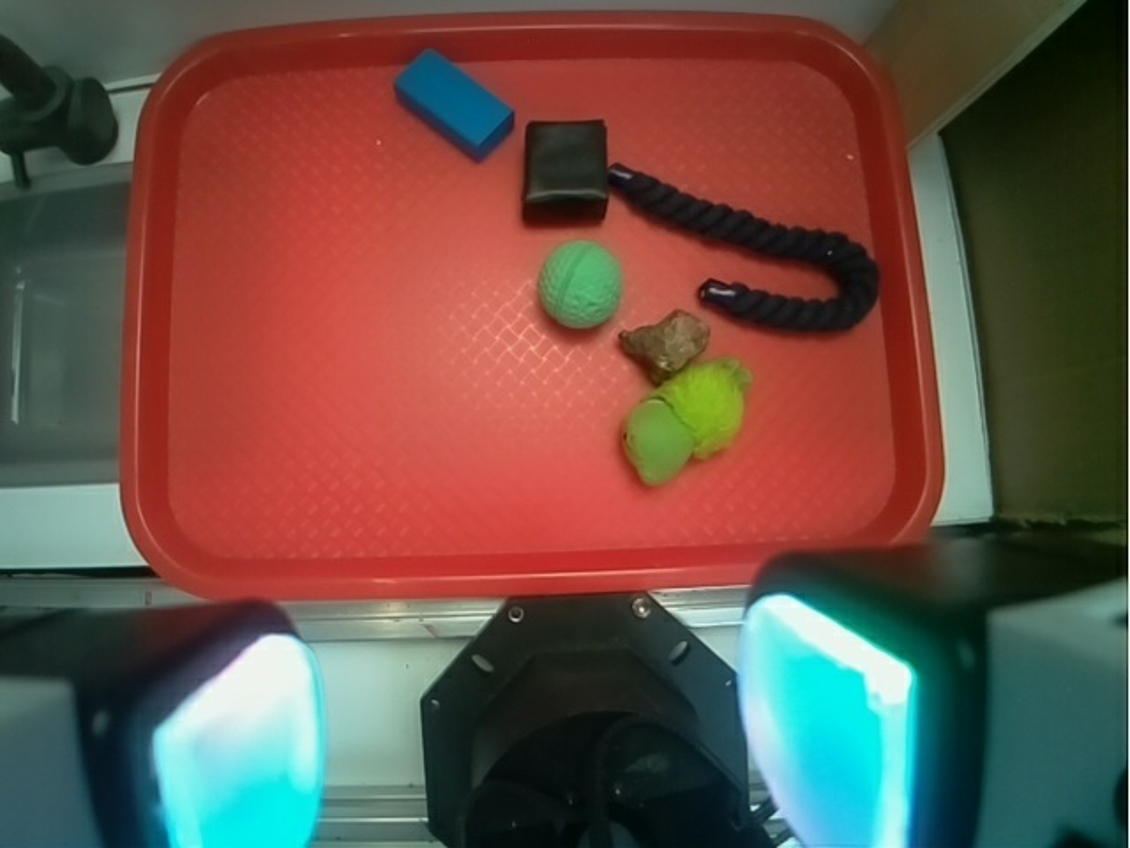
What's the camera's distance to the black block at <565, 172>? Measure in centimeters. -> 30.1 cm
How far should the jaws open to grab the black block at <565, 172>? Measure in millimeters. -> 42 mm
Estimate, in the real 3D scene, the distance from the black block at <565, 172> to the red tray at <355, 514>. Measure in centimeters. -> 20.9 cm
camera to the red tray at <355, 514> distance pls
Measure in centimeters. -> 30.0 cm
